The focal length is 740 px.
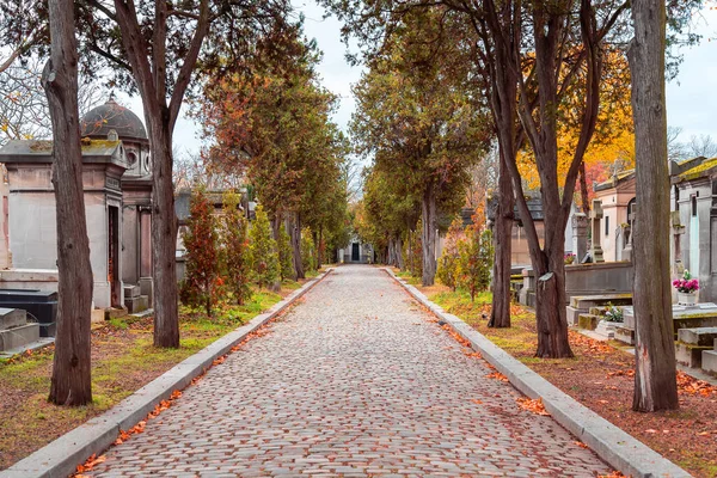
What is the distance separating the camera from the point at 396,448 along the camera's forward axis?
5906mm

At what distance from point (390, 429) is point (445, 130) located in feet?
82.4

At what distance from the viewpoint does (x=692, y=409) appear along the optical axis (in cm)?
721

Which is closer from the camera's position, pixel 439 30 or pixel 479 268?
pixel 439 30

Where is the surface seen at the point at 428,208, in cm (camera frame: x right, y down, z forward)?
(319, -139, 3400)

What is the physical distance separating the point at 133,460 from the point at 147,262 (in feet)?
52.5

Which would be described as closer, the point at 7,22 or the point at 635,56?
the point at 635,56

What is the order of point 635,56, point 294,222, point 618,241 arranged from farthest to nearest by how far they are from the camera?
point 294,222
point 618,241
point 635,56

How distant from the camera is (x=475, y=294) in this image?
22391 mm

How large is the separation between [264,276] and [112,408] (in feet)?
62.2

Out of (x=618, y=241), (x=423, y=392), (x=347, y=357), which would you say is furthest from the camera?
(x=618, y=241)

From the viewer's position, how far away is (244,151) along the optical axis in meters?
31.4

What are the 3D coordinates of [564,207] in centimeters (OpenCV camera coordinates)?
(308, -47, 1112)

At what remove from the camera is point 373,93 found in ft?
102

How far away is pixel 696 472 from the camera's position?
203 inches

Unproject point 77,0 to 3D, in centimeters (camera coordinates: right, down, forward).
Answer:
(-477, -404, 1262)

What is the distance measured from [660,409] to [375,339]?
7438 millimetres

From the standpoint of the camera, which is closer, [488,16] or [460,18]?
[488,16]

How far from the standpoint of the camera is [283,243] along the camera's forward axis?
33406 millimetres

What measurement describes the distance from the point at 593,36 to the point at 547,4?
1057 millimetres

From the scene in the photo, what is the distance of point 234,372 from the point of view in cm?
1038

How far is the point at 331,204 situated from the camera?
5250cm

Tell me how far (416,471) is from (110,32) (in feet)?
37.7
